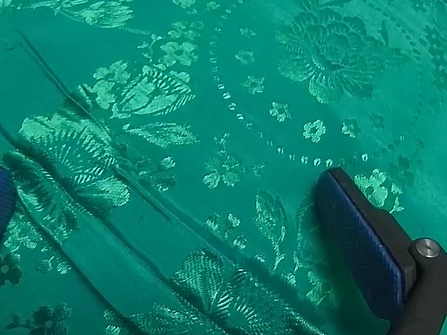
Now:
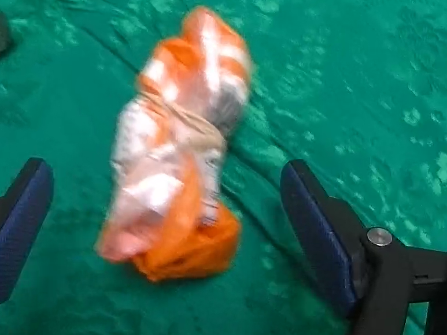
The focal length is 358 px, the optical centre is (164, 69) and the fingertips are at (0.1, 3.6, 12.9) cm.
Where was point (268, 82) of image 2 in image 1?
[116, 91]
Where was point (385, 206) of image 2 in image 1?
[282, 255]
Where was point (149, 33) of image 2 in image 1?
out of view
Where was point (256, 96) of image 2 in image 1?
[98, 110]
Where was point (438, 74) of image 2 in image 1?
[349, 73]
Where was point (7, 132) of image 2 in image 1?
out of view
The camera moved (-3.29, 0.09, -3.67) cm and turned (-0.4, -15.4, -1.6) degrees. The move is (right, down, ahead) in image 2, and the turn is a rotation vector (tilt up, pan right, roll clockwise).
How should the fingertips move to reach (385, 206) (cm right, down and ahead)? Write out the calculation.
Same point in image 1: (282, 255)
Lens distortion: too large to triangulate
Depth ≈ 11.5 cm
Right of the camera ≈ 8.8 cm
Down from the camera ≈ 5.5 cm
Offset = (right, down, depth) - fingertips = (8.8, 5.5, 11.5) - (0.1, 3.6, 12.9) = (8.7, 1.9, -1.4) cm
If I closed now, would that point be between the fingertips? no
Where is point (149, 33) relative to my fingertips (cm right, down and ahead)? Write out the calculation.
Same point in image 1: out of view, so can't triangulate
Depth ≈ 20.4 cm
Right of the camera = (x - centre x) * depth / focal length = (149 - 164) * 20.4 / 358 = -0.9 cm
Down from the camera = (y - centre y) * depth / focal length = (33 - 69) * 20.4 / 358 = -2.1 cm
Offset = (right, down, depth) - fingertips = (-0.9, -2.1, 20.4) - (0.1, 3.6, 12.9) = (-1.0, -5.7, 7.5) cm
If I closed now, would that point be between the fingertips? no
